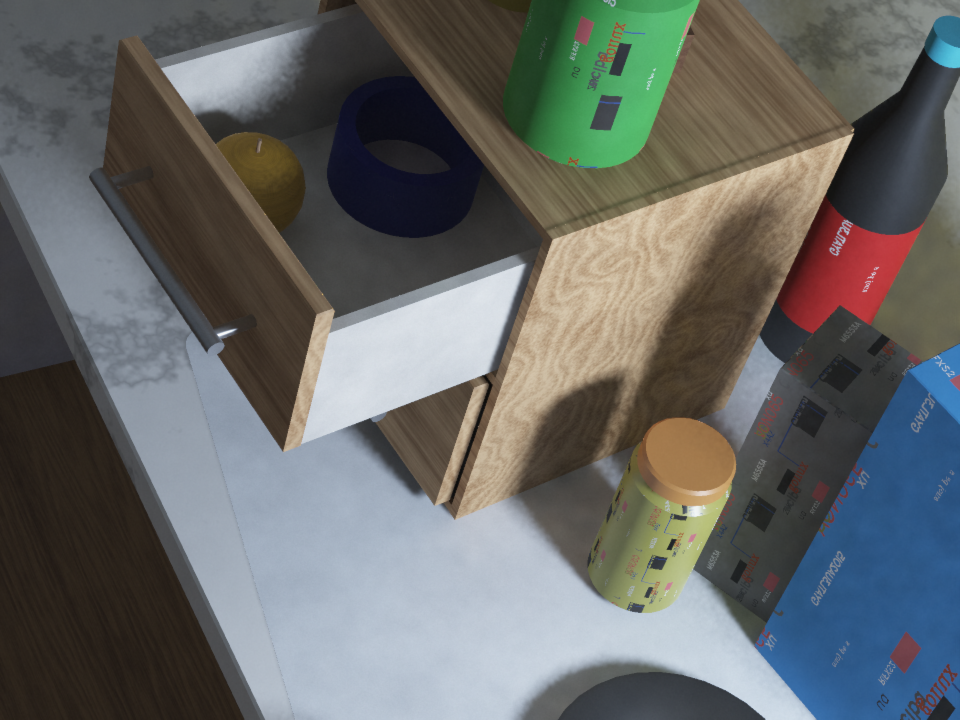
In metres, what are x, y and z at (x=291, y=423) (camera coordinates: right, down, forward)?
(-0.108, 0.036, 1.330)

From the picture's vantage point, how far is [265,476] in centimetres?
151.6

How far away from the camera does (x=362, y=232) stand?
1.47 m

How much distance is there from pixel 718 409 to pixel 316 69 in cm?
38.4

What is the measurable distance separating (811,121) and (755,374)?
283 millimetres

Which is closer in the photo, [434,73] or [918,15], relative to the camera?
[434,73]

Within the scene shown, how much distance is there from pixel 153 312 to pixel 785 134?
0.45m

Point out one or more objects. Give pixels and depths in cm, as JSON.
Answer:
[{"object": "jar", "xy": [661, 515], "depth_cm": 142.4}, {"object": "bottle", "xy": [872, 201], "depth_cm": 154.4}]

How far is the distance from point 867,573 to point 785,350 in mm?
311

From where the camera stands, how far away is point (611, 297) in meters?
1.41

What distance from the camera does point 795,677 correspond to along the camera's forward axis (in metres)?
1.49

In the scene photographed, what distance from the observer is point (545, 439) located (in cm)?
151.1

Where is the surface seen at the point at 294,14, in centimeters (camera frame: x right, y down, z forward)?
(-14.4, -26.8, 180.2)

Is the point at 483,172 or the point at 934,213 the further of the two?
the point at 934,213

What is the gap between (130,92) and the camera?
1.37 m

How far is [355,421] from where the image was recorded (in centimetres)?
137.6

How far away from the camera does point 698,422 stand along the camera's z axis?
1444mm

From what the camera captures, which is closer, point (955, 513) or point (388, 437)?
point (955, 513)
